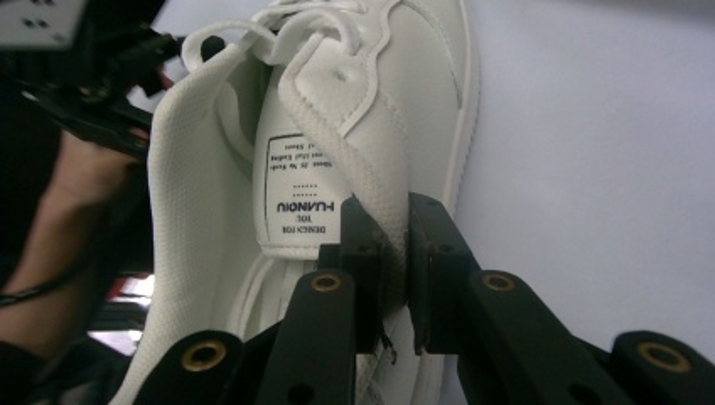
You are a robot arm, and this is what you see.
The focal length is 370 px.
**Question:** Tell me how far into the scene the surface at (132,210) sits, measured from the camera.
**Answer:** The camera is 38.4 centimetres from the surface at (132,210).

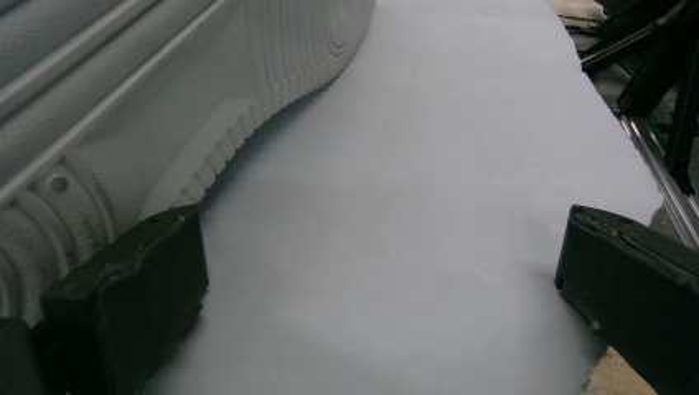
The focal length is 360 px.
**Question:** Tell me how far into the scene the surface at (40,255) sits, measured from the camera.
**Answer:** The camera is 6.3 centimetres from the surface at (40,255).

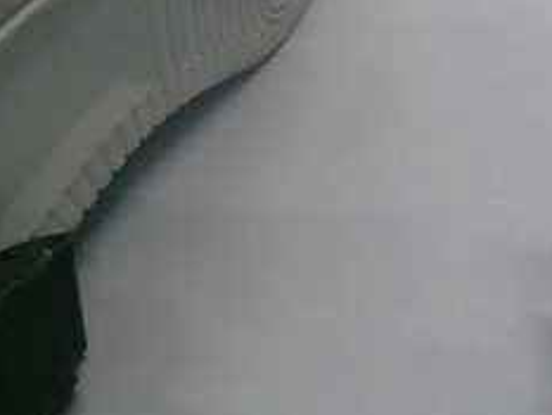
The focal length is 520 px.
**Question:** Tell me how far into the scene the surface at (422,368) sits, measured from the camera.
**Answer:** The camera is 9.3 centimetres from the surface at (422,368).

